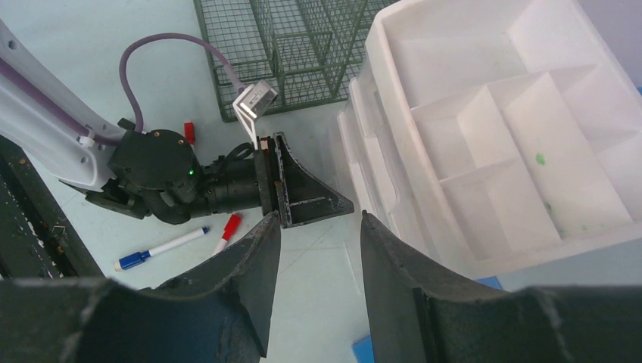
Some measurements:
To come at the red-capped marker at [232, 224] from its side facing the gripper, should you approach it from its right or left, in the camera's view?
Right

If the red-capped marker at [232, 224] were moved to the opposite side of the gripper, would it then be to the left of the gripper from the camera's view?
No

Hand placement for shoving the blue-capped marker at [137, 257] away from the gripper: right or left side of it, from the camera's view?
Right

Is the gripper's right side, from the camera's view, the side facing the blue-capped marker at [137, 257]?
No

